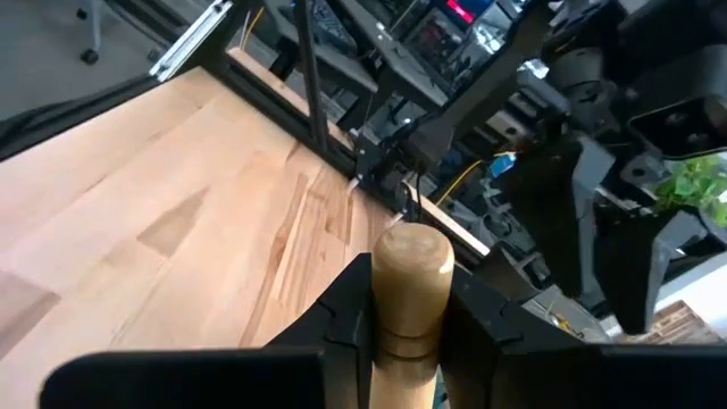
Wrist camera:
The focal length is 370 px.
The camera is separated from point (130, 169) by 33.8 cm.
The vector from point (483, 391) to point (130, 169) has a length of 37.2 cm.
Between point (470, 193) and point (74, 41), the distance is 343.7 cm.
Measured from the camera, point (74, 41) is 180.4 cm away.
